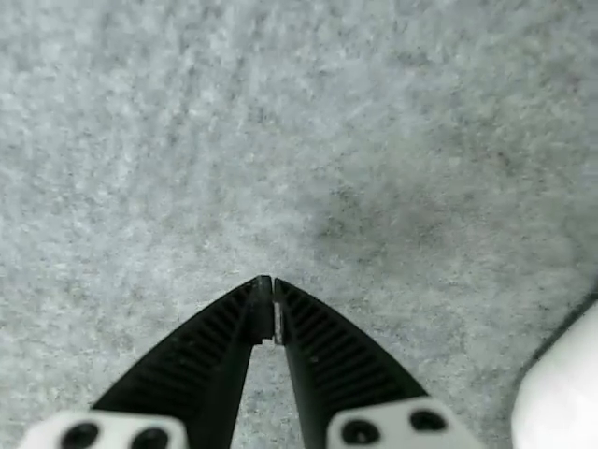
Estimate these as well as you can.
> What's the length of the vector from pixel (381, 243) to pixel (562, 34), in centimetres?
approximately 8.1 cm
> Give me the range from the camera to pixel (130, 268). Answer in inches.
approximately 6.0 in
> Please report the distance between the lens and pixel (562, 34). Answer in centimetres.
approximately 12.1 cm
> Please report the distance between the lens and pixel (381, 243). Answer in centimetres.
approximately 14.9 cm
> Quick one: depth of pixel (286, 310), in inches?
approximately 4.4 in
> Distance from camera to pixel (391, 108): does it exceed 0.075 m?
yes
